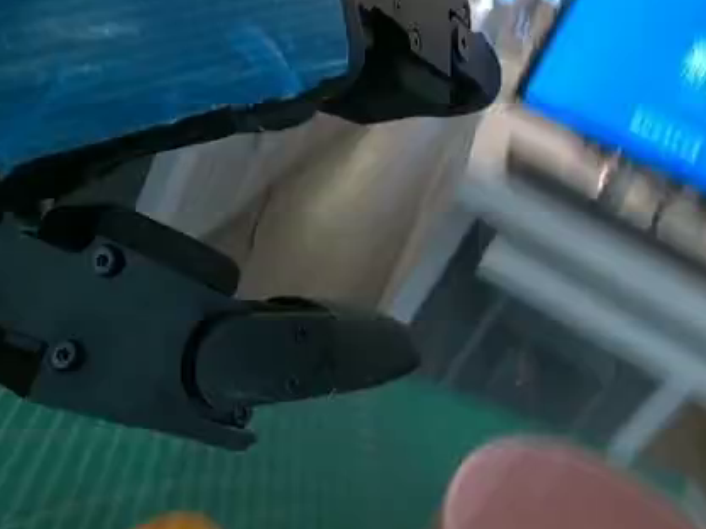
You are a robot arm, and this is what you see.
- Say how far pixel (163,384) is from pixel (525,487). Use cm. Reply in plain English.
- Roughly 26.0 centimeters in a straight line.
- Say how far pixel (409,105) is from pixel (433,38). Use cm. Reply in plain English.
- Roughly 1.2 centimeters in a straight line.
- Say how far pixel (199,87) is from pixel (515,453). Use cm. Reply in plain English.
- Roughly 27.2 centimeters in a straight line.
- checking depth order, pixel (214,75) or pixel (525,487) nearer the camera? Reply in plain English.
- Pixel (214,75) is in front.
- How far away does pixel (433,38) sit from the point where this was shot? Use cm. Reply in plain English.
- Its depth is about 11.2 centimeters.
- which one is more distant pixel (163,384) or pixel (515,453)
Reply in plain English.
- My answer is pixel (515,453).
